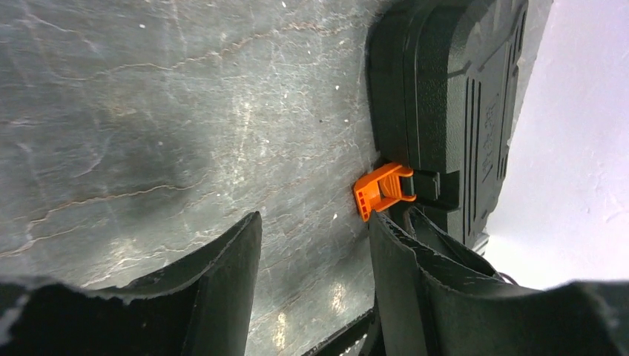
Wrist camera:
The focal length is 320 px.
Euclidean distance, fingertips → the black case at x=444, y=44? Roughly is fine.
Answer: The fingertips are 12 cm from the black case.
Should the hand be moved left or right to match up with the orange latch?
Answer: Looks like right.
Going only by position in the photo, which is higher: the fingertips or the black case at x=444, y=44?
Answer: In the photo, the black case at x=444, y=44 appears higher than the fingertips.
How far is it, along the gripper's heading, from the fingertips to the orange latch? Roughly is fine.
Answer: 8 cm forward.
